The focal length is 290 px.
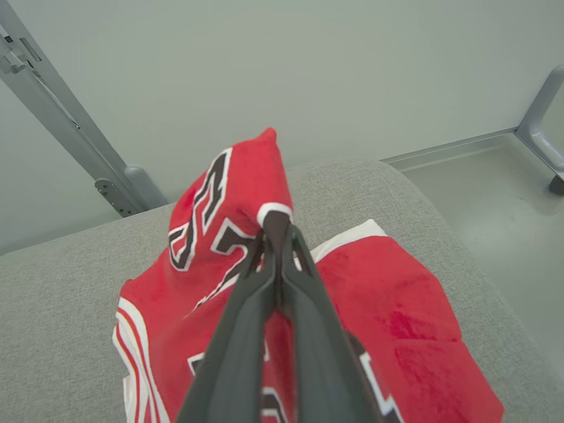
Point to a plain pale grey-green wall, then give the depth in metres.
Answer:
[303, 59], 0.507 metres

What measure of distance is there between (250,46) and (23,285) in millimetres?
451

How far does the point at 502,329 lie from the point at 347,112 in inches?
19.66

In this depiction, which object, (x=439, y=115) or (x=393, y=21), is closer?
(x=393, y=21)

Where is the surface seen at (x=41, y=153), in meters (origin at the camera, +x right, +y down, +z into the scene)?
(-0.454, -0.109, 0.512)

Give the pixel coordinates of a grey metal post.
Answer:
(51, 111)

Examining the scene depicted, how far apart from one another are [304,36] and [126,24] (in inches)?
10.82

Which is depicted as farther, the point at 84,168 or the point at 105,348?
the point at 84,168

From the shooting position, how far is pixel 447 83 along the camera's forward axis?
2.040ft

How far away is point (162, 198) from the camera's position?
2.246 feet

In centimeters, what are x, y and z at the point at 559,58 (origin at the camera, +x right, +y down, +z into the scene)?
(60.5, -33.4, 62.5)

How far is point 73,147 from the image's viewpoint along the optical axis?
0.525 metres

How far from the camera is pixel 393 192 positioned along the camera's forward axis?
1.052 feet

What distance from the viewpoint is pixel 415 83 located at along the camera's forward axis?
605mm

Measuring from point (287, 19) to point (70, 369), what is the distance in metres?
0.520

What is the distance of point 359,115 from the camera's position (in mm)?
639

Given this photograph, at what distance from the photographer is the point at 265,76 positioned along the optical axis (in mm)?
516

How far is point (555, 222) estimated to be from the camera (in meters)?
0.649

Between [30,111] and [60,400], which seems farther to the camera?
[30,111]
